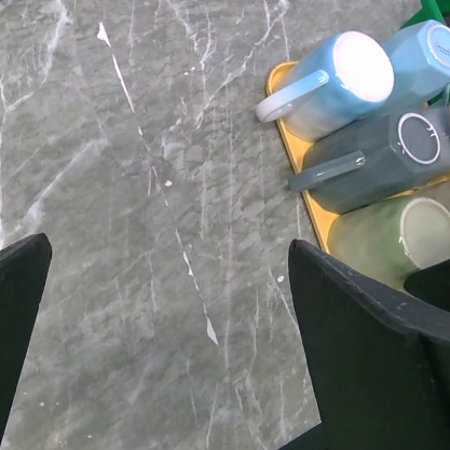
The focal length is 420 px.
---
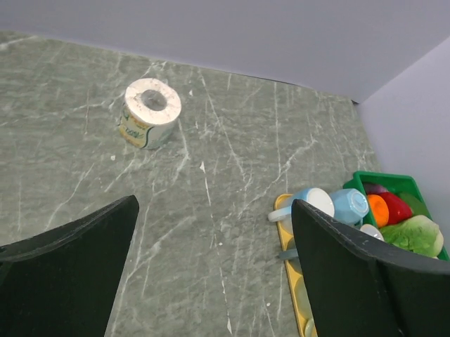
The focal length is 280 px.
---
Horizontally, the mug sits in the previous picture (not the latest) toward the right.
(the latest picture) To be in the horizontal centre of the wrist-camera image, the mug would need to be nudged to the left.
